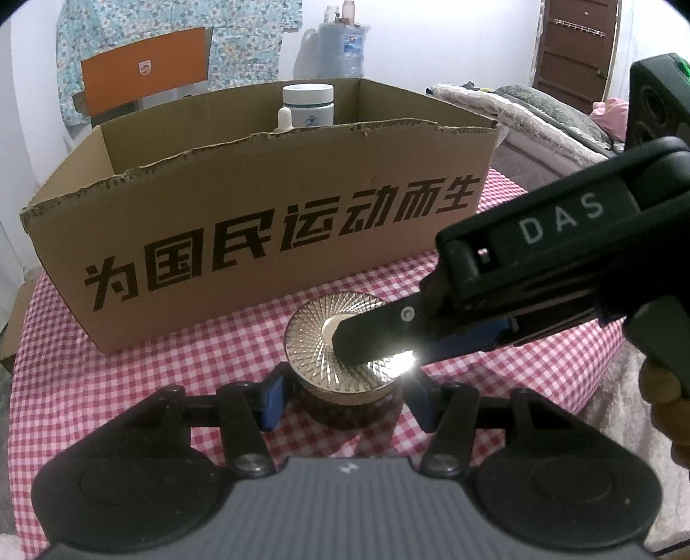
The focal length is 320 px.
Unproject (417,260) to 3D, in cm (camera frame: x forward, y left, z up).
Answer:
(25.2, -5.5, 2.7)

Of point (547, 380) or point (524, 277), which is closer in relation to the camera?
point (524, 277)

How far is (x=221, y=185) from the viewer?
14.0cm

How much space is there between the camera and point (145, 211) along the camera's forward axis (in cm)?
12.8

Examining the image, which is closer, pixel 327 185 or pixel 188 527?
pixel 188 527

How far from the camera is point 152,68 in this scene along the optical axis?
2.297 ft

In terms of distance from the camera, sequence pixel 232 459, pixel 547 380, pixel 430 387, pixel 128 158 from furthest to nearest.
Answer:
pixel 128 158, pixel 547 380, pixel 430 387, pixel 232 459

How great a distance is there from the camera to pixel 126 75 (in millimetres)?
658

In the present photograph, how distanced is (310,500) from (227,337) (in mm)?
156

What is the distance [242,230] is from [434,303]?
11.5 cm

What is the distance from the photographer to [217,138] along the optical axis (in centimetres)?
30.2

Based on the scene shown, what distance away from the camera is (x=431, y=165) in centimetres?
19.3

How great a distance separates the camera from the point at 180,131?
0.276 m

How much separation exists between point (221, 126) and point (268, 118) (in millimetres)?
55

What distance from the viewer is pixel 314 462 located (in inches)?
2.37

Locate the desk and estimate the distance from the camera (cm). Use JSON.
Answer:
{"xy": [151, 379], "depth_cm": 16.3}

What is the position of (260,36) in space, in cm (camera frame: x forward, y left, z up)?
(126.4, 47.0, 138.9)

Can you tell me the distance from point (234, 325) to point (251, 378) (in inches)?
1.64
